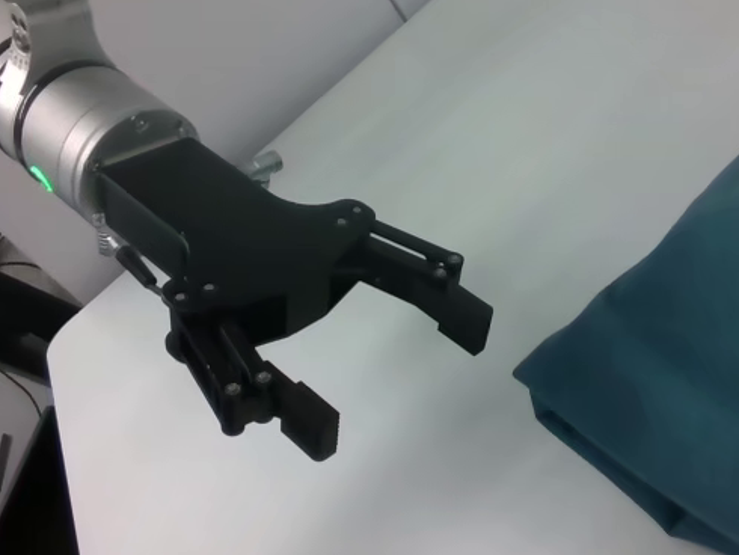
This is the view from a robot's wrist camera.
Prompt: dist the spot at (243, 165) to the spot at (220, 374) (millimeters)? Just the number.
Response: 571

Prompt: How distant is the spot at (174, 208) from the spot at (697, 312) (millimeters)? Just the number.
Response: 190

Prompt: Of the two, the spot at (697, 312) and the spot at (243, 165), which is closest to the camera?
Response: spot at (697, 312)

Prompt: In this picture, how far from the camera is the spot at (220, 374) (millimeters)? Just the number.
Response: 296

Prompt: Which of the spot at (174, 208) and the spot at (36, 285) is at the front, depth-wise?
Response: spot at (174, 208)

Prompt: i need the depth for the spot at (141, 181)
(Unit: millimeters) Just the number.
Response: 345

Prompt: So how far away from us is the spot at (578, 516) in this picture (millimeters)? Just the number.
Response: 363

